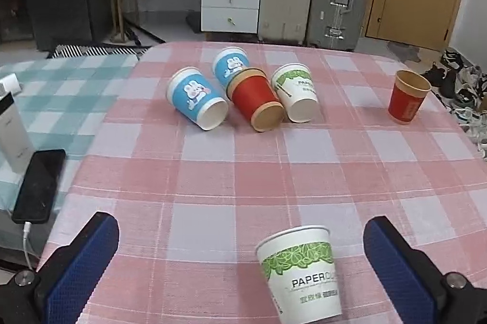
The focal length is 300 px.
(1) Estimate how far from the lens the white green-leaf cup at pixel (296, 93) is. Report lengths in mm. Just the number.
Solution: 459
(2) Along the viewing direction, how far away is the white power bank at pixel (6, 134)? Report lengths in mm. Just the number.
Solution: 418
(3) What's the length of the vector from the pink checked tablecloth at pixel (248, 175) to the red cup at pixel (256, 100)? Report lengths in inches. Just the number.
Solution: 4.6
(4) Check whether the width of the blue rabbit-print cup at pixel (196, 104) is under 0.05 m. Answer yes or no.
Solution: no
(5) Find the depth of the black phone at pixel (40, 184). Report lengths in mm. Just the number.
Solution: 429
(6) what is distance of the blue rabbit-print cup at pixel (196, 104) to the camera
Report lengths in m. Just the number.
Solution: 0.426
